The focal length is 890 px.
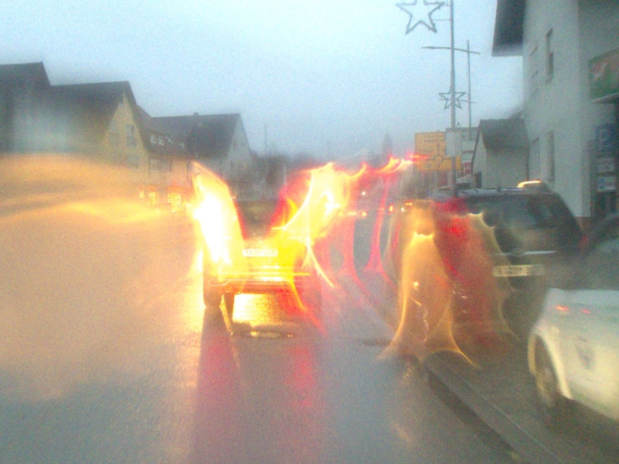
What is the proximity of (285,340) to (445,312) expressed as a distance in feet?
6.62

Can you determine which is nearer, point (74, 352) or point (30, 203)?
point (74, 352)

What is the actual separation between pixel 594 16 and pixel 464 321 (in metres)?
14.6

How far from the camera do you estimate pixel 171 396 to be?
7387mm

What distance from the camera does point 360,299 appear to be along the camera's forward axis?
15010mm

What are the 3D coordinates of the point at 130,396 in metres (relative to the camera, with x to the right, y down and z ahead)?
(-1.46, 1.28, 7.23)

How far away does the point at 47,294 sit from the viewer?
50.0ft

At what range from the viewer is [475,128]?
35584 mm

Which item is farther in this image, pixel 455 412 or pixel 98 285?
pixel 98 285

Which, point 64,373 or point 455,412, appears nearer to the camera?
point 455,412

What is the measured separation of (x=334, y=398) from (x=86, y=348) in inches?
134

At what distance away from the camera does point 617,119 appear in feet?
44.4

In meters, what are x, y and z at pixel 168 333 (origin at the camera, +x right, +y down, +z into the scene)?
(-1.69, 1.16, 10.63)

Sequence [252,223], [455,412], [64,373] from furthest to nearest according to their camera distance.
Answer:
1. [252,223]
2. [64,373]
3. [455,412]

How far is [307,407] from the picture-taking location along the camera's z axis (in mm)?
7057

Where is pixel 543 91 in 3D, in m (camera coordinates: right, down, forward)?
(7.22, -4.16, 28.09)

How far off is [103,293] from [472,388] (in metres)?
9.20

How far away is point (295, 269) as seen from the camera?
12613 mm

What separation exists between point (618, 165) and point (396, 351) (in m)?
5.64

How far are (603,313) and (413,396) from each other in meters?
2.43

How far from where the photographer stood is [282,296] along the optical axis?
12554mm

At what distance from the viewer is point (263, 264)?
41.5 feet

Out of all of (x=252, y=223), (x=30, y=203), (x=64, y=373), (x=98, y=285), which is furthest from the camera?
(x=30, y=203)
